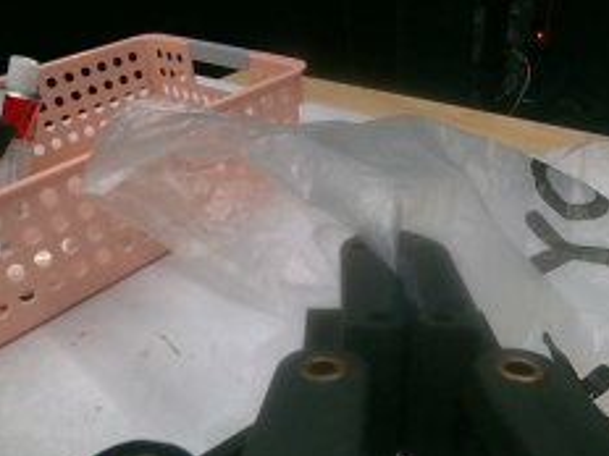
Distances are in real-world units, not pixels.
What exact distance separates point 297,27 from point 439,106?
101.3cm

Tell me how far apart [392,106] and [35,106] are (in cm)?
35.3

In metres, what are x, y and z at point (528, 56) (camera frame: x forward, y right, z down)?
(1.824, 0.725, -0.554)

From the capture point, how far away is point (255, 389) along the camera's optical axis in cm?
26.1

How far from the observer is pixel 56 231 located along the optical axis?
0.310 metres

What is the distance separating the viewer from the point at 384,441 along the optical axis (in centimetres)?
7.9

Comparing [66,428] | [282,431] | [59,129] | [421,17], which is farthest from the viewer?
[421,17]

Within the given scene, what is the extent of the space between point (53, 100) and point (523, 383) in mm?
499

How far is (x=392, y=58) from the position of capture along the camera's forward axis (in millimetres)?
1545

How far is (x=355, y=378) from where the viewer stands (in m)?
0.069

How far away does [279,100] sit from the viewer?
0.382m

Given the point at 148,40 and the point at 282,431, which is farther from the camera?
the point at 148,40

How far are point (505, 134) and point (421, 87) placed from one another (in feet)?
3.943

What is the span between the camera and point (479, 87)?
179.5 centimetres

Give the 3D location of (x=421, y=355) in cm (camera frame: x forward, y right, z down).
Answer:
(7.6, 1.6, 1.7)

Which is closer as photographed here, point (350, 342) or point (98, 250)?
point (350, 342)

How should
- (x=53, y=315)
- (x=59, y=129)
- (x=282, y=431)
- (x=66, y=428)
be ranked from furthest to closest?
(x=59, y=129), (x=53, y=315), (x=66, y=428), (x=282, y=431)

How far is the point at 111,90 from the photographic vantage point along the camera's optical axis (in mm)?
520

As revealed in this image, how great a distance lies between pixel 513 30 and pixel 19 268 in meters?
1.816

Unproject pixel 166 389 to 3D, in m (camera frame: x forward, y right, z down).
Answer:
(0.270, -0.065, 0.077)

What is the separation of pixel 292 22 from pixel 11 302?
131.1 cm

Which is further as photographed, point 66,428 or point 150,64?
point 150,64

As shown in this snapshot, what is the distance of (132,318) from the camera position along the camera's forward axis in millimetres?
319
